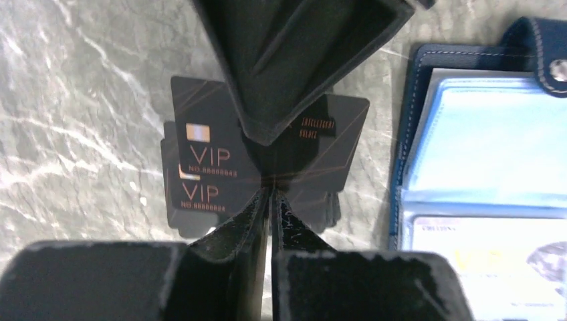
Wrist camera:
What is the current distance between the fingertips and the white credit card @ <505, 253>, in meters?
That's about 0.131 meters.
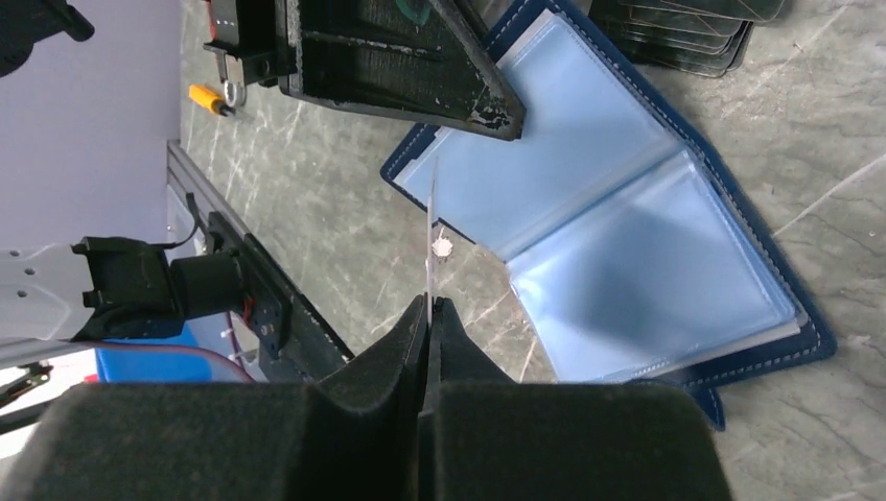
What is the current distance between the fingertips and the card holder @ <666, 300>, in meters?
That's about 0.084 meters.
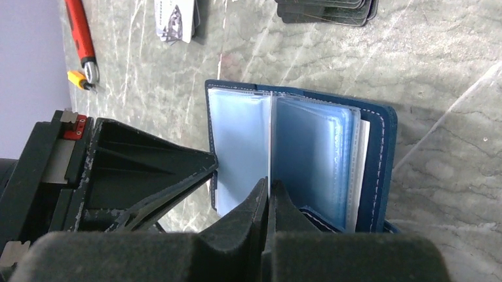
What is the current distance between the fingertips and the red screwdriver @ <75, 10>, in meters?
That's about 0.428 meters.
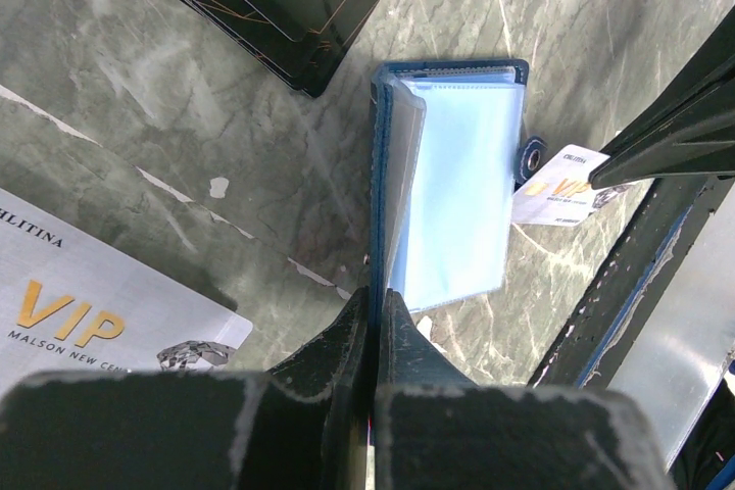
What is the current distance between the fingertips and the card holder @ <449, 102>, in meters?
That's about 0.085 meters.
